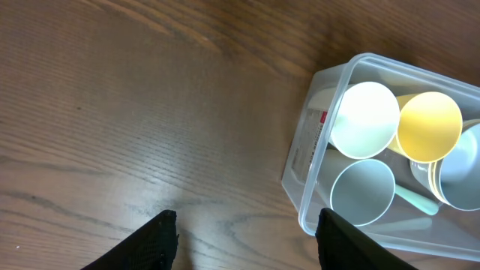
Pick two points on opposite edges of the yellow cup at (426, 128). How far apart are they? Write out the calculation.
Actual size ≈ 7.5 cm
Endpoints: (420, 162), (433, 91)
Size in pixels = √((433 − 420)² + (162 − 91)²) = 72 px
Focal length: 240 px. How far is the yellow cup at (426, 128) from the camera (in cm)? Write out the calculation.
Distance from the camera = focal length × actual size / size in pixels = 240 × 7.5 / 72 = 25.0 cm
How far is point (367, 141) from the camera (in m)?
0.25
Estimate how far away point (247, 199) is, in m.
0.34
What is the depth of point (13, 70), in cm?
26.1
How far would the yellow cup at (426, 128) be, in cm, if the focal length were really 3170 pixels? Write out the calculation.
Distance from the camera = focal length × actual size / size in pixels = 3170 × 7.5 / 72 = 330.2 cm
